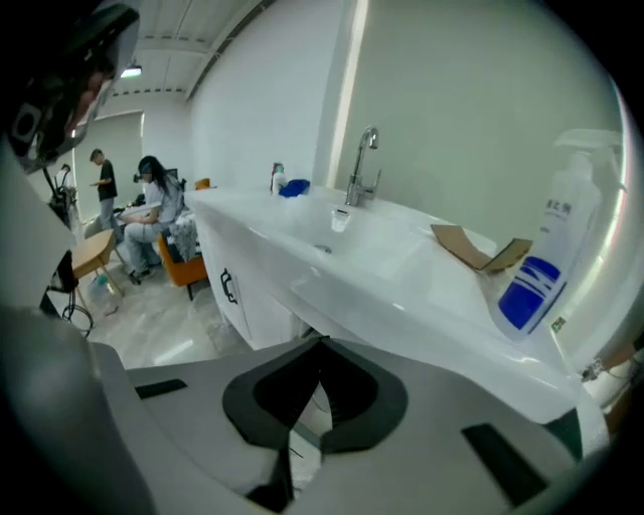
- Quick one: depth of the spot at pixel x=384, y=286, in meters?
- 0.116 m.
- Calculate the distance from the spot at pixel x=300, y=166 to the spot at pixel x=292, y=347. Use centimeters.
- 82.0 cm.
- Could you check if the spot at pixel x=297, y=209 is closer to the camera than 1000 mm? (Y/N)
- Y.
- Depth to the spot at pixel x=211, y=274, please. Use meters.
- 0.621 m.
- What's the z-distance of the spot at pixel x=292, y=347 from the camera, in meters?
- 0.088 m.
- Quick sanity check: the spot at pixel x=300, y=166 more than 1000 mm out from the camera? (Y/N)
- N.
